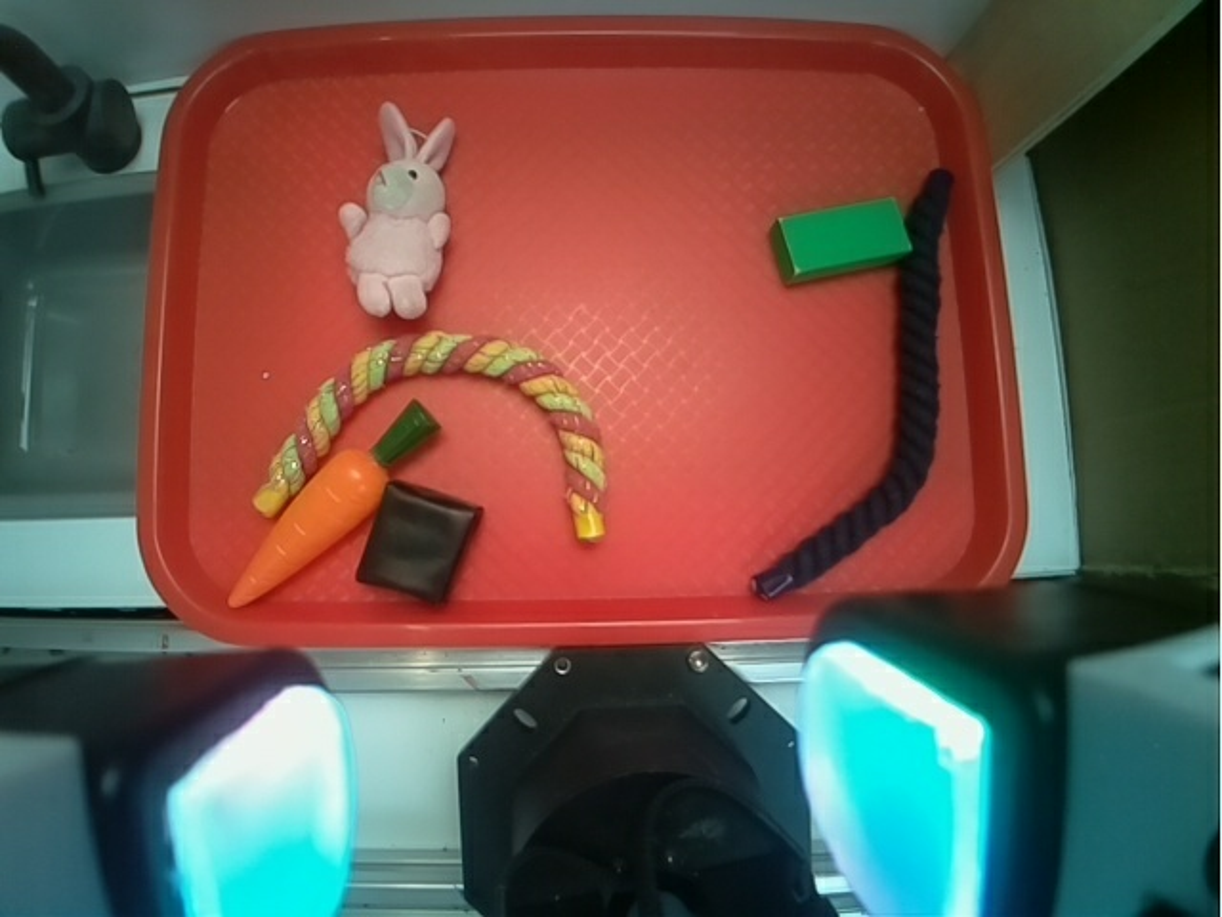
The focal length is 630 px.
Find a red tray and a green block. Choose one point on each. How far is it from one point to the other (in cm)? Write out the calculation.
Red tray: at (573, 58), depth: about 31.6 cm
Green block: at (841, 241), depth: about 29.6 cm
Gap across the image: about 16.4 cm
Depth gap = 31.6 - 29.6 = 2.0 cm
Distance = sqrt(gap across the image^2 + depth gap^2) = sqrt(16.4^2 + 2.0^2) = 16.5 cm
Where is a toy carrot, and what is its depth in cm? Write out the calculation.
Location: (321, 512)
Opposite edges: (232, 606), (426, 411)
Size in the image = sqrt((426 - 232)^2 + (606 - 411)^2) = 275 px
Real size: about 12.7 cm
Depth = focal length * real size / size in the image = 630 * 12.7 / 275 = 29.1 cm
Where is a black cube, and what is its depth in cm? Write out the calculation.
Location: (419, 541)
Opposite edges: (401, 593), (437, 493)
Size in the image = sqrt((437 - 401)^2 + (593 - 493)^2) = 106 px
Real size: about 4.7 cm
Depth = focal length * real size / size in the image = 630 * 4.7 / 106 = 27.9 cm
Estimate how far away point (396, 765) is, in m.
0.289
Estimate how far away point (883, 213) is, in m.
0.298
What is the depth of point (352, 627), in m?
0.279
